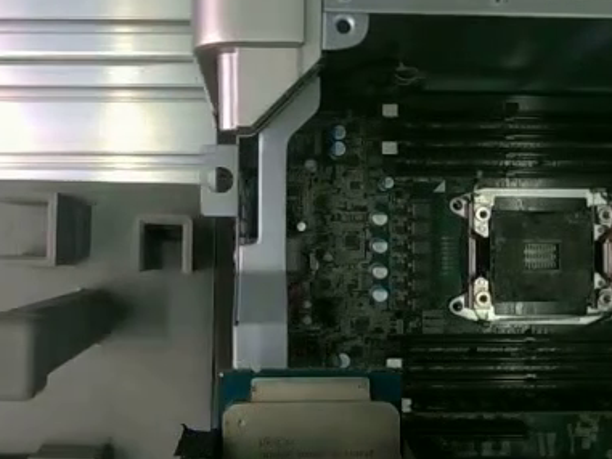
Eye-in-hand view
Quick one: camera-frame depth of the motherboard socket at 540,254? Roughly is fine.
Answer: 36 centimetres
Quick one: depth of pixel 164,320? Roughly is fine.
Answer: 36 centimetres
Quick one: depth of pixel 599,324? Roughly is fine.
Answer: 37 centimetres
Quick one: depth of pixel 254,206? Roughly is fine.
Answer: 22 centimetres
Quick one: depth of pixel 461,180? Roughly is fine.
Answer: 36 centimetres
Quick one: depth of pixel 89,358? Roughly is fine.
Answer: 36 centimetres
